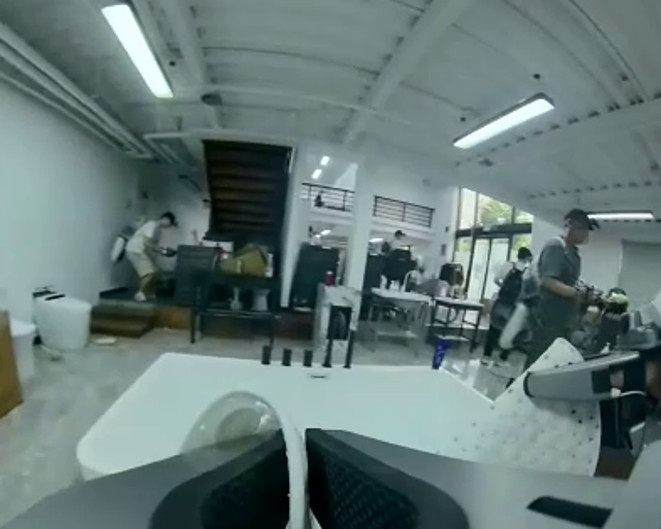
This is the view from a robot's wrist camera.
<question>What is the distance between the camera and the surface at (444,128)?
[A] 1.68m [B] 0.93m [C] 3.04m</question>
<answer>C</answer>
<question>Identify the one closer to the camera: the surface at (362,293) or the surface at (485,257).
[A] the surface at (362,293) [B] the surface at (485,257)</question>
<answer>A</answer>
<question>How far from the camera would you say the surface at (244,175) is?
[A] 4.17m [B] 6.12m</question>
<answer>A</answer>
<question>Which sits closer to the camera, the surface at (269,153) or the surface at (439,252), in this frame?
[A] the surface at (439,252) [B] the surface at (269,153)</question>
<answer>B</answer>
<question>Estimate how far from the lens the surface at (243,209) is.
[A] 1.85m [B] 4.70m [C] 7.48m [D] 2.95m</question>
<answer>B</answer>
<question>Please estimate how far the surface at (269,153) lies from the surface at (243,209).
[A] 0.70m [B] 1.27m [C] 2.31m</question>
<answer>B</answer>
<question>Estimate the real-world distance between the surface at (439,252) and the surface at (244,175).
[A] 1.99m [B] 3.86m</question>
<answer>B</answer>
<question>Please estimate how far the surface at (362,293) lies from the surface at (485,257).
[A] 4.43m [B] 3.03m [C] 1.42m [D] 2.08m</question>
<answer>B</answer>
